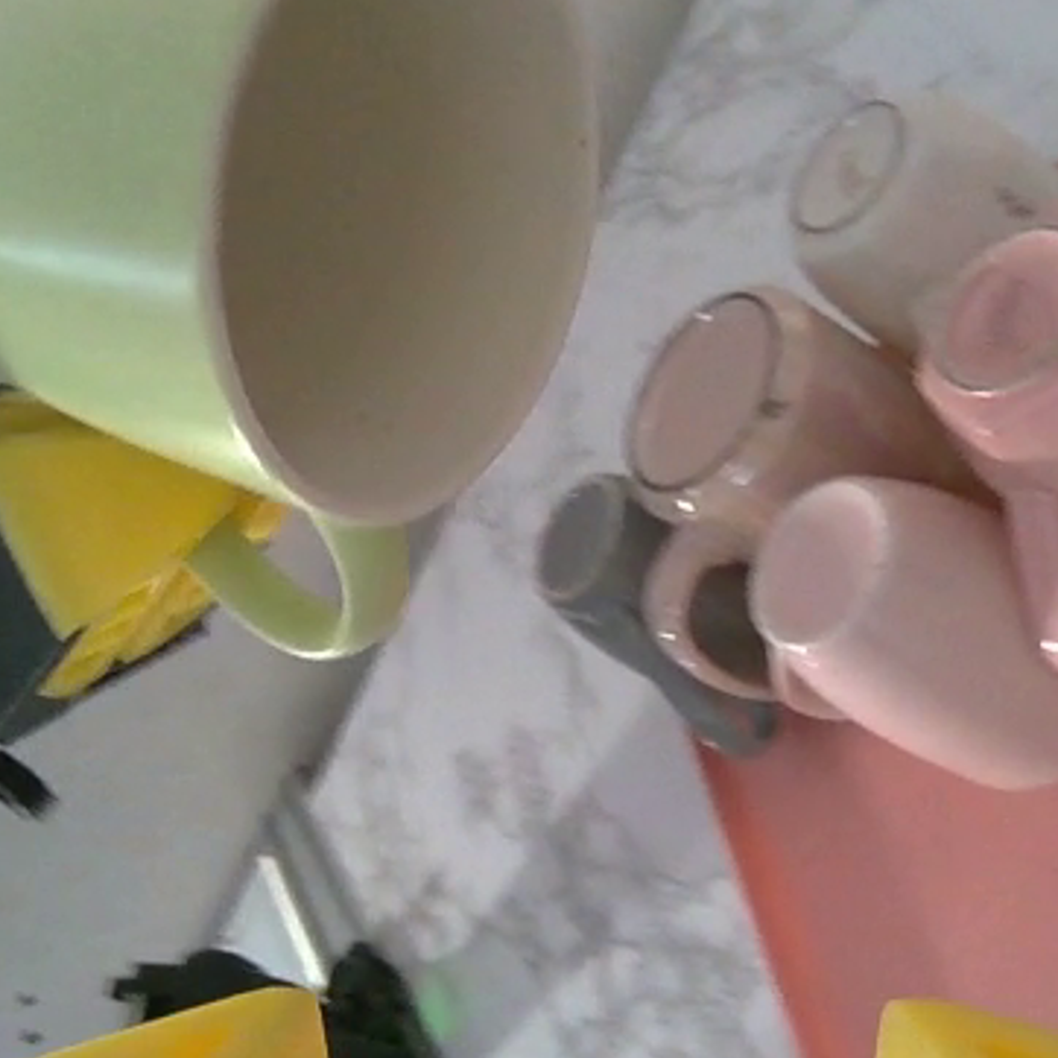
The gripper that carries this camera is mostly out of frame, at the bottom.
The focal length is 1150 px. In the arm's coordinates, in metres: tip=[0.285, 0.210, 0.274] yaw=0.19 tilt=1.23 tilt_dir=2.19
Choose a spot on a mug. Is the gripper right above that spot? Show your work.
Mug: pixel (217, 188)
Where the gripper would land: right of the picture
Error right in the picture ≈ -0.007 m
Error up in the picture ≈ 0.077 m
Picture right, in the arm's axes = (cos(yaw), sin(yaw)) = (cos(0.19), sin(0.19)) = (0.982, 0.189)
Picture up, in the arm's axes = (-sin(yaw), cos(yaw)) = (-0.189, 0.982)
Move = error right × picture right + error up × picture up = -0.007 × (0.982, 0.189) + 0.077 × (-0.189, 0.982) = (-0.021, 0.074) m
Target = tip + move = (0.285, 0.210) + (-0.021, 0.074) = (0.264, 0.284) m
Distance to move = √((-0.021)² + 0.074²) = 0.077 m
Lined up (within 0.02 m)? 0.077 ≥ 0.02, so no
